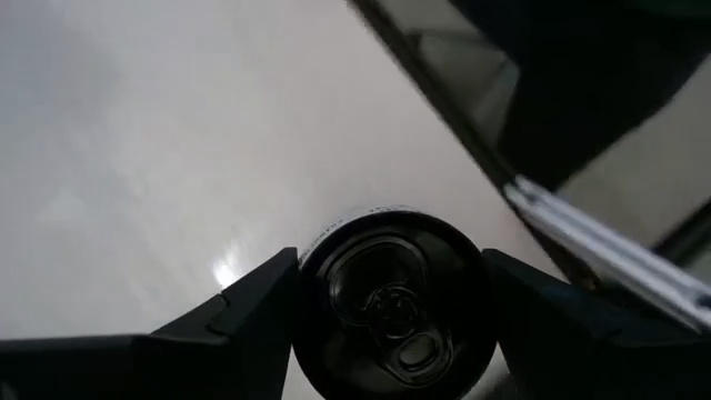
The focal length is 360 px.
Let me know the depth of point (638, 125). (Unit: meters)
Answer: ~0.316 meters.
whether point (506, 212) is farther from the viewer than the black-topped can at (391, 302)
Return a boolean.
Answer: True
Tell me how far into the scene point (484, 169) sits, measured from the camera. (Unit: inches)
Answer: ~11.8 inches.
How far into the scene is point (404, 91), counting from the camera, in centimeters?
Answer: ~30.4 centimeters.
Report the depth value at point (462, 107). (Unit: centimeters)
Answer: ~30.6 centimeters.
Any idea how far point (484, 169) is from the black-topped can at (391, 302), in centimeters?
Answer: ~23.6 centimeters.
